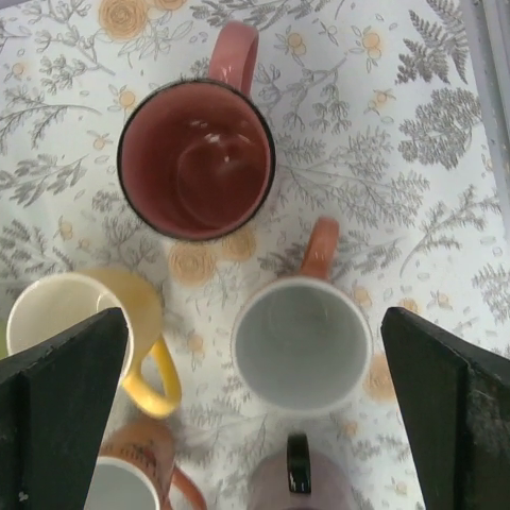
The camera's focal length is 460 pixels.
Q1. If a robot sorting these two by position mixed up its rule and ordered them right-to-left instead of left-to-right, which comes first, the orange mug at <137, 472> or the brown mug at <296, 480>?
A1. The brown mug.

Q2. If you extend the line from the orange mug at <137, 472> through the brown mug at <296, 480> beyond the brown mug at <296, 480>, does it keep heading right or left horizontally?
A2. Right.

